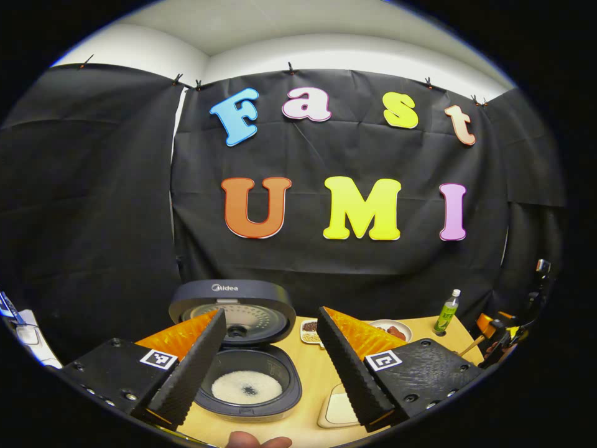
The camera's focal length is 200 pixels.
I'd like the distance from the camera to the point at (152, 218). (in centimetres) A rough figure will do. 73 centimetres
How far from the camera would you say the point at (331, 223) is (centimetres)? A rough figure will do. 82 centimetres
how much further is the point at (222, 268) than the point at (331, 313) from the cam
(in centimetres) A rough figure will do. 73 centimetres
